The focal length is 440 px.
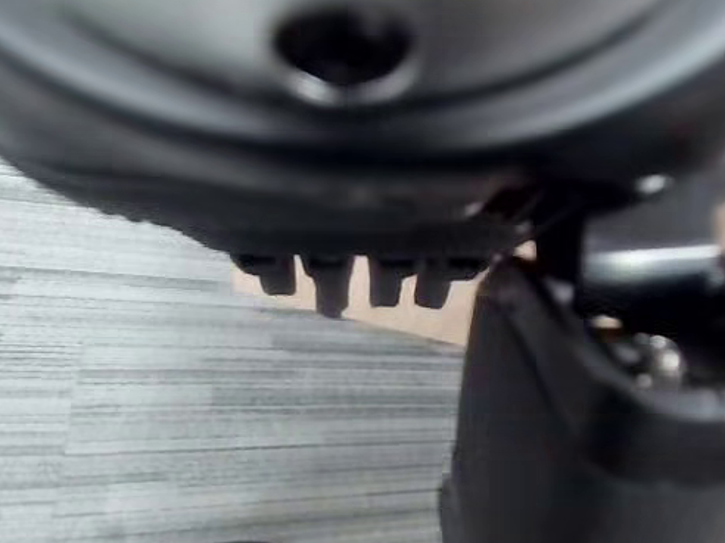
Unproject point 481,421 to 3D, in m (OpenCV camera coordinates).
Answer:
(0.019, 0.024, 0.067)

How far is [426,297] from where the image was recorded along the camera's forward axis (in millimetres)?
106

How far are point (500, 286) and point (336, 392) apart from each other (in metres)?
0.509

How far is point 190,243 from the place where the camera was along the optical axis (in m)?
0.591

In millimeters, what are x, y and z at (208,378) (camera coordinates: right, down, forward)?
(-185, 131, 515)

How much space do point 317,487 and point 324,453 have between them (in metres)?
0.039

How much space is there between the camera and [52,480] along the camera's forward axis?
0.430m

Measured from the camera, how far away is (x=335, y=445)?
1.695ft

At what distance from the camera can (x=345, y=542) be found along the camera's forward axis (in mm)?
470

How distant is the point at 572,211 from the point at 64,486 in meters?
0.551

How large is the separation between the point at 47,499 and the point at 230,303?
27.9 cm

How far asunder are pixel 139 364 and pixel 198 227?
0.513m

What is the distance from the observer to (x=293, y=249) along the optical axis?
7.4cm

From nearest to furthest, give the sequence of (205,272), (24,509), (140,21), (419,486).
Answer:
(140,21) → (24,509) → (419,486) → (205,272)

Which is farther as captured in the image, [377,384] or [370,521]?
[377,384]

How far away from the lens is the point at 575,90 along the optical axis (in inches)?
1.85

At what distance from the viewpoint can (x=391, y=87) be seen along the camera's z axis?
48 mm

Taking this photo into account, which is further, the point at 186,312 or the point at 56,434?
the point at 186,312

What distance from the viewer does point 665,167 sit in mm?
51

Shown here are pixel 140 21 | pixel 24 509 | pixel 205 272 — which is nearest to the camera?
pixel 140 21

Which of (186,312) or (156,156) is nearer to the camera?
(156,156)

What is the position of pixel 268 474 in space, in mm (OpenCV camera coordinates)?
(-108, 236, 483)

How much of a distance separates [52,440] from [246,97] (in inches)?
21.46
